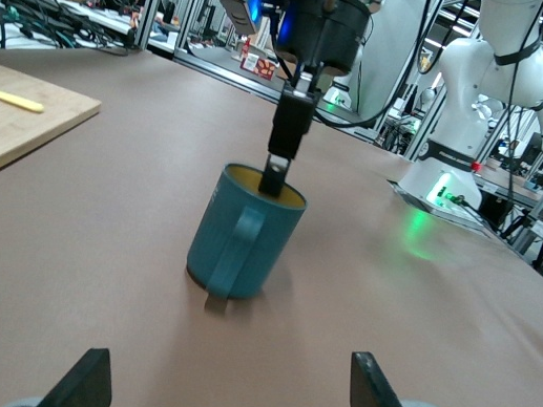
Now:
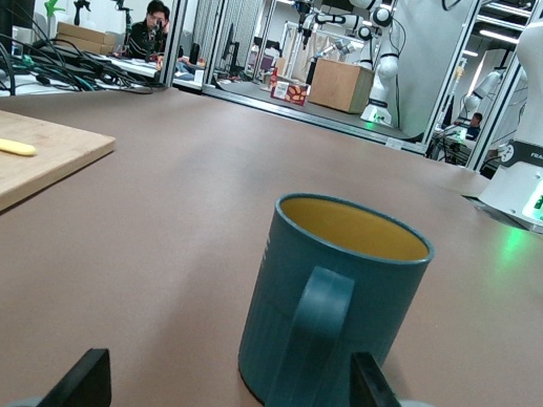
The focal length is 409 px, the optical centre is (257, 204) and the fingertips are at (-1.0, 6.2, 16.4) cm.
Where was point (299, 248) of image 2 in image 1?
[236, 195]
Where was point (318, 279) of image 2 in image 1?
[247, 213]
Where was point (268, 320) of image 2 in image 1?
[213, 235]
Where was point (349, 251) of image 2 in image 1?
[263, 199]
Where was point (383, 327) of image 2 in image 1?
[275, 244]
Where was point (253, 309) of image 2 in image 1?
[202, 229]
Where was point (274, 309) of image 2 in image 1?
[217, 229]
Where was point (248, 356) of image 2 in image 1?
[197, 253]
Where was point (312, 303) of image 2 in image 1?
[243, 225]
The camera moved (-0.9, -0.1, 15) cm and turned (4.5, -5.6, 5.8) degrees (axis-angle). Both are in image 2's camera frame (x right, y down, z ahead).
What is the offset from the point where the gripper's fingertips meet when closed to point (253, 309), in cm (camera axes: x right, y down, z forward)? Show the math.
Same point in image 1: (202, 229)
Lens distortion: small
With the camera's turn undone = (202, 229) rotated by (-4.5, 5.6, -5.8) degrees = (246, 265)
Shift in y = 265 − 309 = -44 px
Pixels from centre = 265 − 204 = 61 px
Depth = (focal length × move down − pixels from centre × move ahead) ÷ shift = (409 × (-0.1) − 61 × 15) ÷ (-44) = (-40.9 − 915) ÷ (-44) = -955.9 ÷ (-44) = 21.7 cm
Right of the camera = (x − centre x) × depth ÷ focal length = (253 − 257) × 21.7 ÷ 409 = -0.2 cm
Down from the camera = (y − centre y) × depth ÷ focal length = (309 − 204) × 21.7 ÷ 409 = 5.6 cm
From the fingertips = (right, down, depth) − fingertips = (-0.2, 5.6, 21.7) − (-1.0, 6.2, 16.4) = (0.8, -0.6, 5.3) cm
Between the fingers? no
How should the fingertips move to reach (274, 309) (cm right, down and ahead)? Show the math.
Same point in image 1: (217, 229)
Lens distortion: small
With the camera's turn undone = (217, 229) rotated by (-4.5, 5.6, -5.8) degrees = (261, 263)
Shift in y = 263 − 309 = -46 px
Pixels from centre = 263 − 204 = 59 px
Depth = (focal length × move down − pixels from centre × move ahead) ÷ shift = (409 × (-0.1) − 59 × 15) ÷ (-46) = (-40.9 − 885) ÷ (-46) = -925.9 ÷ (-46) = 20.1 cm
Right of the camera = (x − centre x) × depth ÷ focal length = (274 − 257) × 20.1 ÷ 409 = 0.8 cm
Down from the camera = (y − centre y) × depth ÷ focal length = (309 − 204) × 20.1 ÷ 409 = 5.2 cm
From the fingertips = (right, down, depth) − fingertips = (0.8, 5.2, 20.1) − (-1.0, 6.2, 16.4) = (1.8, -1.0, 3.7) cm
Between the fingers? no
